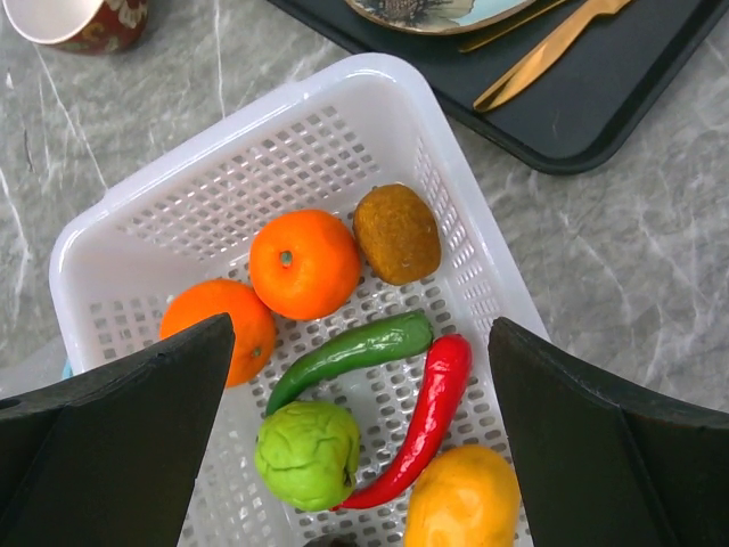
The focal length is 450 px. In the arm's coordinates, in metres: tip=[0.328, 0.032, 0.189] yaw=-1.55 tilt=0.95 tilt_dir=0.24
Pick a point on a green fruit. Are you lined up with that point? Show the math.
Green fruit: at (308, 447)
Going straight down, the gripper lands at: (441, 308)
Offset right in the image ≈ -0.071 m
Offset up in the image ≈ -0.084 m
Image right, in the arm's axes = (cos(yaw), sin(yaw)) = (cos(-1.55), sin(-1.55)) = (0.021, -1.000)
Image up, in the arm's axes = (-sin(yaw), cos(yaw)) = (1.000, 0.021)
Move = offset right · image right + offset up · image up = -0.071 · (0.021, -1.000) + (-0.084) · (1.000, 0.021) = (-0.085, 0.069) m
Target = tip + move = (0.328, 0.032) + (-0.085, 0.069) = (0.243, 0.101) m
Length of the move = √((-0.085)² + 0.069²) = 0.109 m
Lined up (within 0.02 m)? 0.109 ≥ 0.02, so no
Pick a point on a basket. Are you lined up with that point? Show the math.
Basket: at (360, 125)
Going straight down, the gripper lands at: (441, 308)
Offset right in the image ≈ -0.037 m
Offset up in the image ≈ 0.110 m
Image right, in the arm's axes = (cos(yaw), sin(yaw)) = (cos(-1.55), sin(-1.55)) = (0.021, -1.000)
Image up, in the arm's axes = (-sin(yaw), cos(yaw)) = (1.000, 0.021)
Move = offset right · image right + offset up · image up = -0.037 · (0.021, -1.000) + 0.110 · (1.000, 0.021) = (0.109, 0.039) m
Target = tip + move = (0.328, 0.032) + (0.109, 0.039) = (0.437, 0.071) m
Length of the move = √(0.109² + 0.039²) = 0.116 m
Lined up (within 0.02 m)? 0.116 ≥ 0.02, so no
